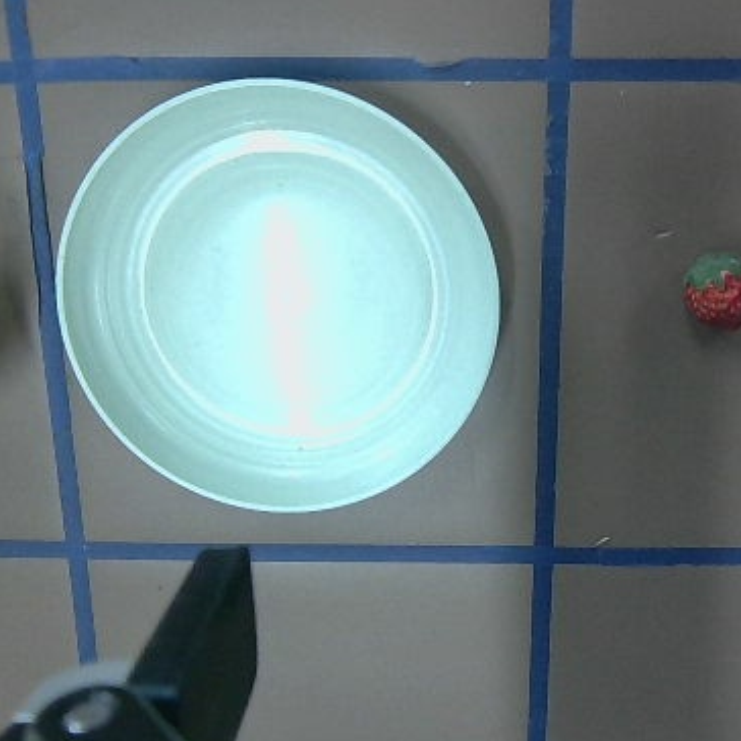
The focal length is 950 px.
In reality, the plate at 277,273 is 0.197 m wide.
